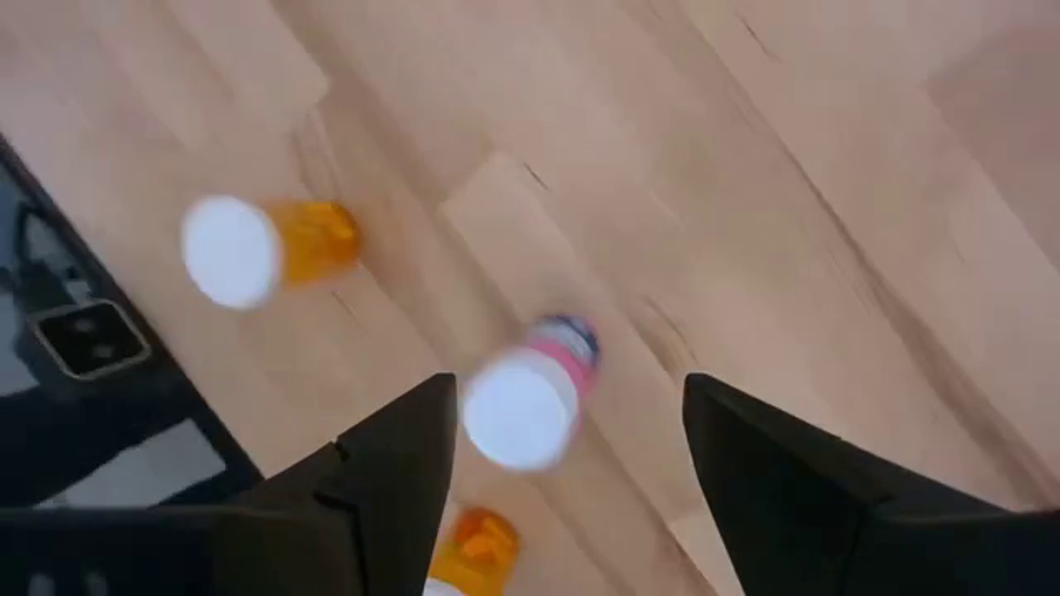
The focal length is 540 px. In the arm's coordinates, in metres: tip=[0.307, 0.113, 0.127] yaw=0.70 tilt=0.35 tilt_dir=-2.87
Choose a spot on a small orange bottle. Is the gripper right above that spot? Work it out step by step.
Small orange bottle: pixel (472, 563)
Where the gripper would land: (650, 277)
Gap right in the image ~ -0.071 m
Gap up in the image ~ -0.136 m
Image right, in the arm's axes = (cos(yaw), sin(yaw)) = (cos(0.70), sin(0.70)) = (0.765, 0.644)
Image up, in the arm's axes = (-sin(yaw), cos(yaw)) = (-0.644, 0.765)
Move = gap right * image right + gap up * image up = -0.071 * (0.765, 0.644) + (-0.136) * (-0.644, 0.765) = (0.033, -0.150) m
New position = tip + move = (0.307, 0.113) + (0.033, -0.150) = (0.340, -0.037) m
Length of the move = sqrt(0.033**2 + (-0.150)**2) = 0.154 m
Lined up (within 0.02 m)? 0.154 >= 0.02, so no
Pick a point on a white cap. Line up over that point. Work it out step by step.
White cap: pixel (234, 247)
Where the gripper would land: (650, 277)
Gap right in the image ~ -0.155 m
Gap up in the image ~ 0.016 m
Image right, in the arm's axes = (cos(yaw), sin(yaw)) = (cos(0.70), sin(0.70)) = (0.765, 0.644)
Image up, in the arm's axes = (-sin(yaw), cos(yaw)) = (-0.644, 0.765)
Move = gap right * image right + gap up * image up = -0.155 * (0.765, 0.644) + 0.016 * (-0.644, 0.765) = (-0.129, -0.088) m
New position = tip + move = (0.307, 0.113) + (-0.129, -0.088) = (0.178, 0.025) m
Length of the move = sqrt((-0.129)**2 + (-0.088)**2) = 0.156 m
Lined up already (within 0.02 m)? 0.156 >= 0.02, so no
